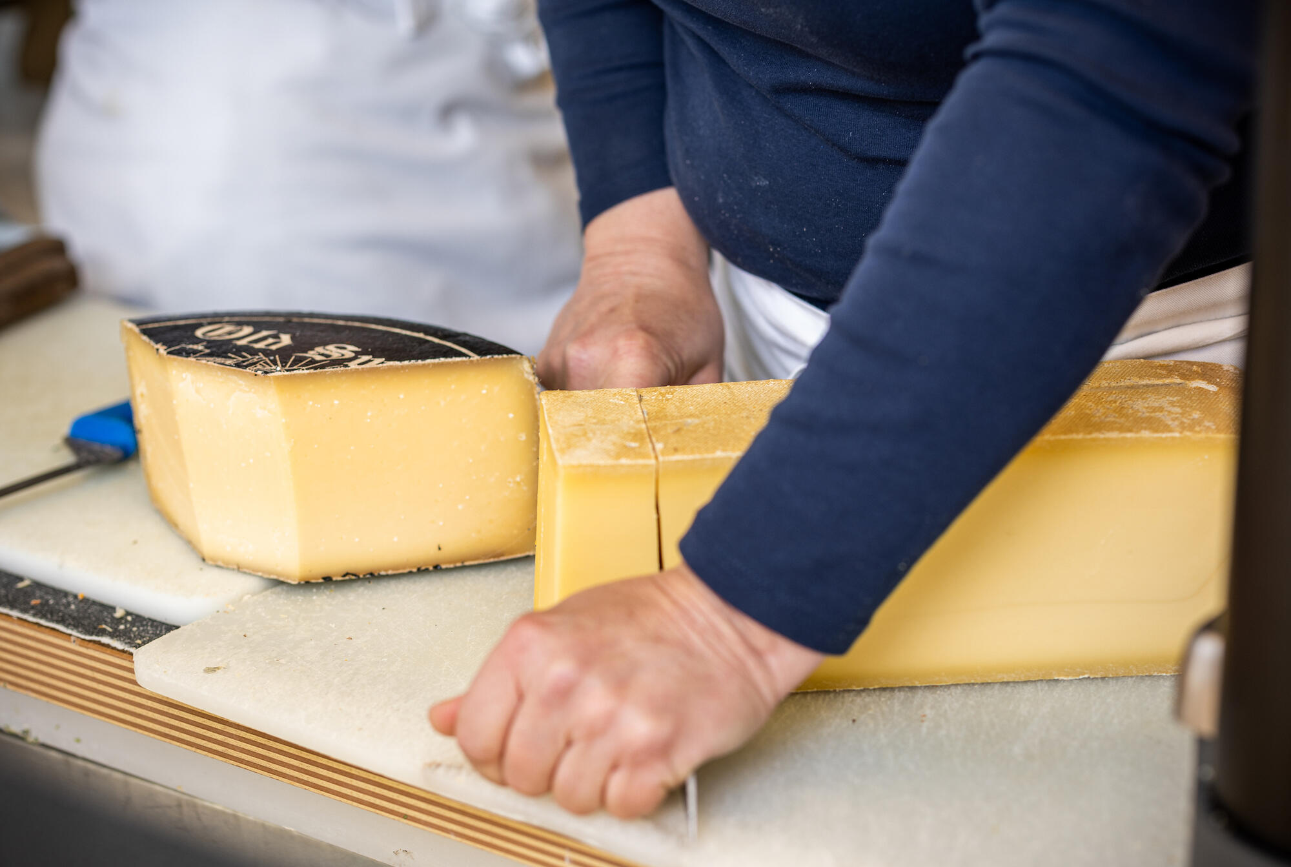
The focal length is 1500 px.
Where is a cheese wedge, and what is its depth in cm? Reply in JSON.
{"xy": [1024, 537], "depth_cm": 58.7}
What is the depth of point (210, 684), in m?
0.60
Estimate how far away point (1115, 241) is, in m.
0.46
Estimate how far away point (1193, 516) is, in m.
0.59
